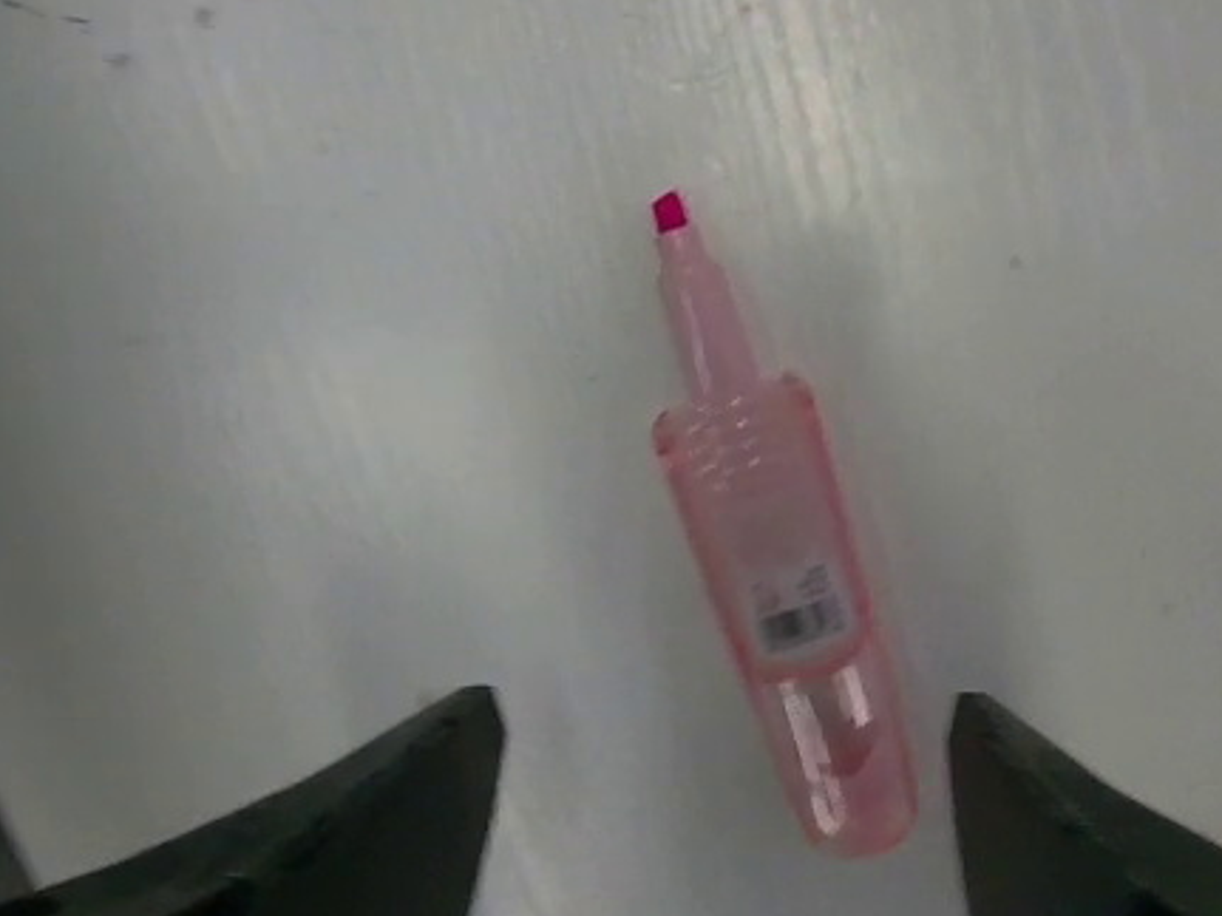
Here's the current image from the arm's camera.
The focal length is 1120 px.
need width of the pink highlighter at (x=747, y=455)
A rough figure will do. about 25 mm
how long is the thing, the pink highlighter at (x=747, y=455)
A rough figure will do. about 117 mm
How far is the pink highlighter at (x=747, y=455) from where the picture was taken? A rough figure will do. about 179 mm
